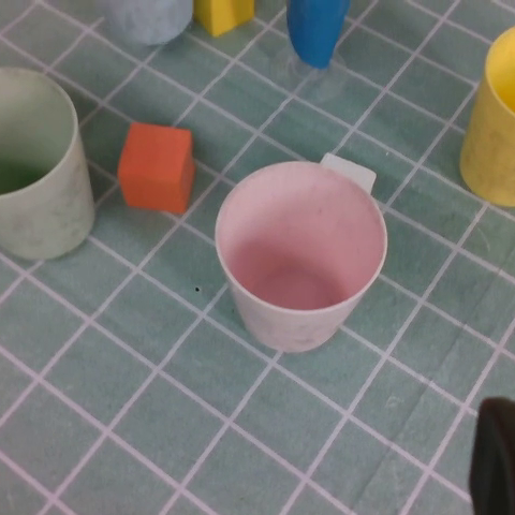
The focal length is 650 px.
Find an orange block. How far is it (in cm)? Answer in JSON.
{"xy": [156, 172], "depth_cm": 37.5}
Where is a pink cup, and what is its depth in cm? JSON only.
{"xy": [302, 233], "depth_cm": 35.9}
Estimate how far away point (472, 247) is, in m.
0.404
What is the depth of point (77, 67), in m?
0.453
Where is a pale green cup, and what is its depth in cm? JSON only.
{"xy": [3, 149], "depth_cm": 36.2}
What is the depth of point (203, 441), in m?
0.348
